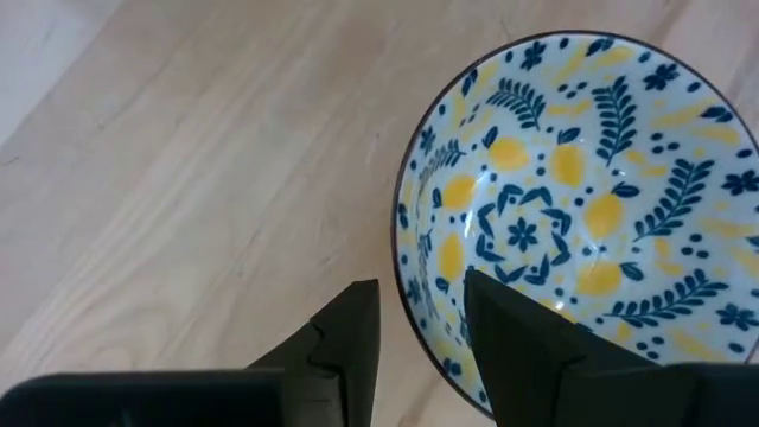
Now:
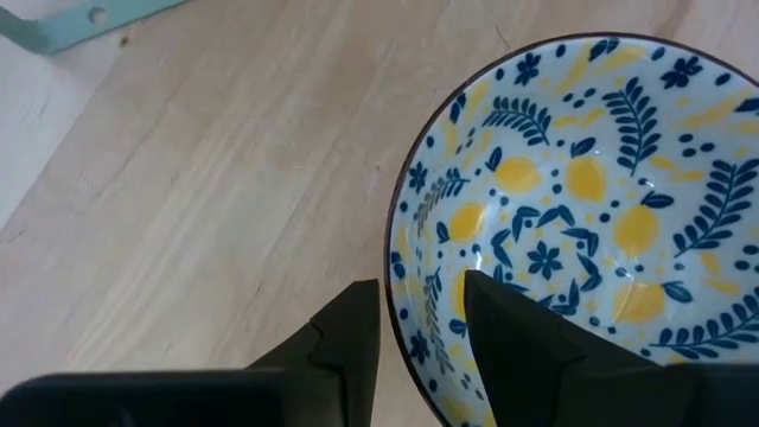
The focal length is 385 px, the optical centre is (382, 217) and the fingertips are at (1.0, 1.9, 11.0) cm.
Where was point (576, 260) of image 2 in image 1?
[550, 237]
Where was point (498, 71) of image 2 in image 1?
[508, 54]
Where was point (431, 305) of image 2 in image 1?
[423, 260]
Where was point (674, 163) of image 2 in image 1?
[644, 158]
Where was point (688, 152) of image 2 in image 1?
[657, 149]
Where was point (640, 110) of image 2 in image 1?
[622, 107]
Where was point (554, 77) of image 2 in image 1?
[554, 67]
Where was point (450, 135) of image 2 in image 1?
[458, 107]
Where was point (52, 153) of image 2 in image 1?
[54, 82]
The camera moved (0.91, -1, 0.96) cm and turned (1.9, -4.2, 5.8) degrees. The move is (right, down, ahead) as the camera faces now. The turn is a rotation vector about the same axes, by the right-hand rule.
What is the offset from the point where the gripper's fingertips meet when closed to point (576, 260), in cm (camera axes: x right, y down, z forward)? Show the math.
Match in image 1: (550, 237)
Lens distortion: small
With the camera's turn undone = (550, 237) rotated by (-1.9, 4.2, -5.8) degrees = (587, 232)
Disparity in y = 232 - 260 = -28 px
Pixels from centre = 232 - 217 = 15 px
Depth = (focal length * move down - pixels from centre * move ahead) / disparity = (385 * (-1) - 15 * 0.96) / (-28) = (-385 - 14.4) / (-28) = -399.4 / (-28) = 14.3 cm
Right of the camera = (x - centre x) * depth / focal length = (576 - 382) * 14.3 / 385 = 7.2 cm
Down from the camera = (y - centre y) * depth / focal length = (260 - 217) * 14.3 / 385 = 1.6 cm
From the fingertips = (right, down, depth) - fingertips = (7.2, 1.6, 14.3) - (1.0, 1.9, 11.0) = (6.2, -0.3, 3.3) cm
Between the fingers? no
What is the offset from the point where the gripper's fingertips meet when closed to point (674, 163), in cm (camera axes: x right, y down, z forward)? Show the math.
Match in image 1: (644, 158)
Lens distortion: small
With the camera's turn undone = (644, 158) rotated by (-1.9, 4.2, -5.8) degrees = (679, 139)
Disparity in y = 139 - 163 = -24 px
Pixels from centre = 139 - 217 = -78 px
Depth = (focal length * move down - pixels from centre * move ahead) / disparity = (385 * (-1) - (-78) * 0.96) / (-24) = (-385 - (-74.88)) / (-24) = -310.12 / (-24) = 12.9 cm
Right of the camera = (x - centre x) * depth / focal length = (674 - 382) * 12.9 / 385 = 9.8 cm
Down from the camera = (y - centre y) * depth / focal length = (163 - 217) * 12.9 / 385 = -1.8 cm
From the fingertips = (right, down, depth) - fingertips = (9.8, -1.8, 12.9) - (1.0, 1.9, 11.0) = (8.8, -3.7, 1.9) cm
Between the fingers? no
